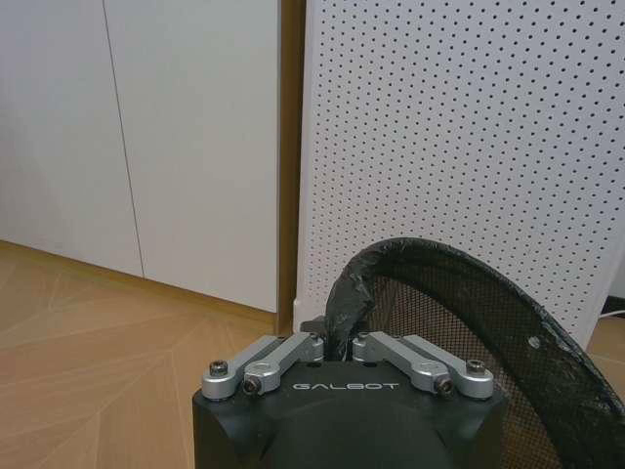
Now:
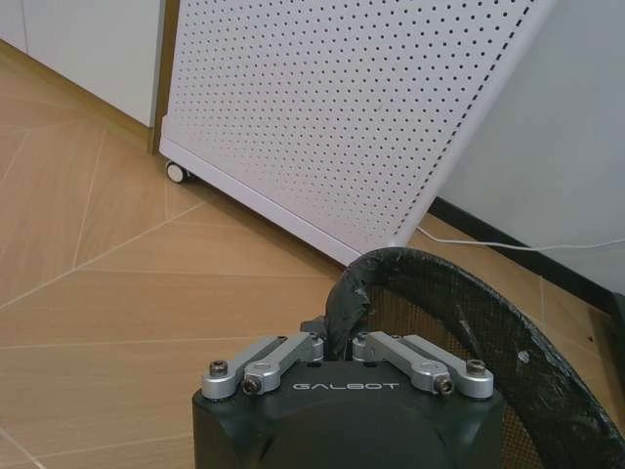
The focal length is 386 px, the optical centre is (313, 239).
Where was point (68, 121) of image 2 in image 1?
[196, 327]
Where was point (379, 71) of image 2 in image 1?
[525, 220]
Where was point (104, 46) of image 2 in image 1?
[222, 255]
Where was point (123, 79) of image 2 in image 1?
[245, 278]
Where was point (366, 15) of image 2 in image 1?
[500, 179]
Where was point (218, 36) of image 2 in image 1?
[349, 226]
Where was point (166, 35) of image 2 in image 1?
[285, 232]
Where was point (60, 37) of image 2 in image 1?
[176, 257]
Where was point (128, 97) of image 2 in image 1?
[252, 291]
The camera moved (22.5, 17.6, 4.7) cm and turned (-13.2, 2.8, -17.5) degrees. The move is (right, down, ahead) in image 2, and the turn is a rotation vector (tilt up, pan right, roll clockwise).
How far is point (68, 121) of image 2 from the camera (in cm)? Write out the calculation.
Same point in image 1: (196, 327)
Lens distortion: small
With the camera's turn undone = (196, 327) rotated by (13.2, -2.8, 17.5) degrees = (169, 197)
Parallax in x = 169 - 68 = 101 px
Pixels from centre = 169 - 313 = -144 px
Depth = (focal length * move right - pixels from centre * move ahead) / parallax = (386 * 22.5 - (-144) * 4.7) / 101 = (8685 - (-676.8)) / 101 = 9361.8 / 101 = 92.7 cm
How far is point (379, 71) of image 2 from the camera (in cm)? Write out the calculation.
Same point in image 1: (525, 220)
Lens distortion: small
With the camera's turn undone = (525, 220) rotated by (13.2, -2.8, 17.5) degrees = (514, 194)
Parallax in x = 514 - 379 = 135 px
Pixels from centre = 514 - 313 = 201 px
Depth = (focal length * move right - pixels from centre * move ahead) / parallax = (386 * 22.5 - 201 * 4.7) / 135 = (8685 - 944.7) / 135 = 7740.3 / 135 = 57.3 cm
